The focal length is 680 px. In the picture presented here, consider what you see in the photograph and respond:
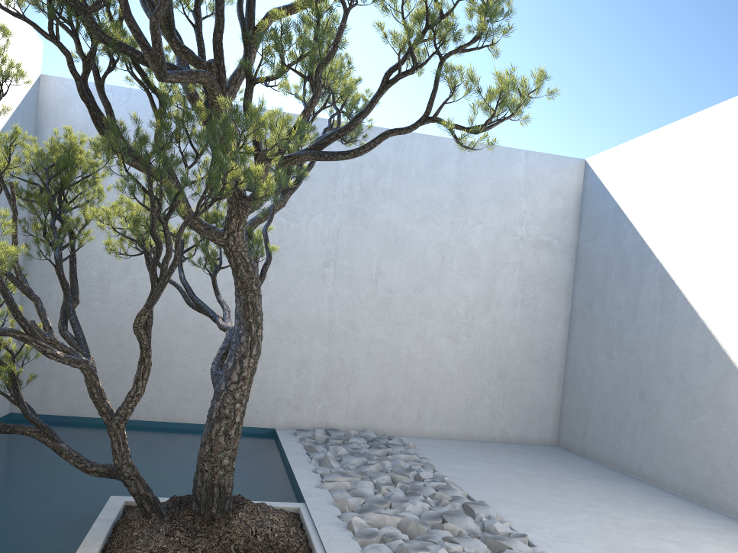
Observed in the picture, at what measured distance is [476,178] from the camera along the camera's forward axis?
249 inches

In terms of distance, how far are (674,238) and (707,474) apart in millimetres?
1743

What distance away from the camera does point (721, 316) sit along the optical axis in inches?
177

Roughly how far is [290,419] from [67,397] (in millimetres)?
1852

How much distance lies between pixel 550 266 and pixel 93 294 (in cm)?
410

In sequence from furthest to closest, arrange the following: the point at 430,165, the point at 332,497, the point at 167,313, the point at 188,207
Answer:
1. the point at 430,165
2. the point at 167,313
3. the point at 332,497
4. the point at 188,207

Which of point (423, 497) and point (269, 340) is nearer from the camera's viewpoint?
point (423, 497)

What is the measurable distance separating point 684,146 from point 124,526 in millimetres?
4591

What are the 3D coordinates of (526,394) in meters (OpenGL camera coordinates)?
(1.50, -1.12, -6.33)

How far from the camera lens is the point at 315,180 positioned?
6017 millimetres

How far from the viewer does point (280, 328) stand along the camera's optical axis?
5.88 m

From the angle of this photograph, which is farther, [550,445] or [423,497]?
[550,445]

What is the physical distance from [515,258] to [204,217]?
355 cm

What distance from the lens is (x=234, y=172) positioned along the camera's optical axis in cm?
217

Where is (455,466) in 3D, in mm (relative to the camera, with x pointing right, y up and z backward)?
(641, -1408, -4918)

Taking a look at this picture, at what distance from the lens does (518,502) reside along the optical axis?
4.01 m

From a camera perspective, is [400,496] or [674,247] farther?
[674,247]

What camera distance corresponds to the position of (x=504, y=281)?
20.8 ft

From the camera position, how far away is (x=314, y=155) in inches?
95.3

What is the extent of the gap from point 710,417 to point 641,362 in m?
0.87

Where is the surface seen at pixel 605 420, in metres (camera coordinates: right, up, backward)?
(2.00, -1.22, -5.65)

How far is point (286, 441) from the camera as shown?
528 cm

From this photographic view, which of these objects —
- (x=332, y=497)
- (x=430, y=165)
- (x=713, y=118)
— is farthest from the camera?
(x=430, y=165)
